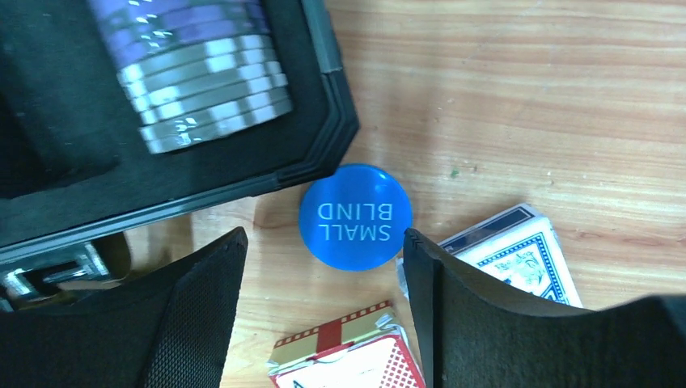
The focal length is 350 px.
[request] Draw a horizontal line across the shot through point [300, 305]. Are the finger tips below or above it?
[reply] above
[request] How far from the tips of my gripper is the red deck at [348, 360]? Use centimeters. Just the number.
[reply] 5.9
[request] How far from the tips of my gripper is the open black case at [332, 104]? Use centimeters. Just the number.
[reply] 7.1
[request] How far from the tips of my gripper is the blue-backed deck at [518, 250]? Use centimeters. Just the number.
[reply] 8.1
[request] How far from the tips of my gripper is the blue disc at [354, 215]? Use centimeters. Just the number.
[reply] 1.6
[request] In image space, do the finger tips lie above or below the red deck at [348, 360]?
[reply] above
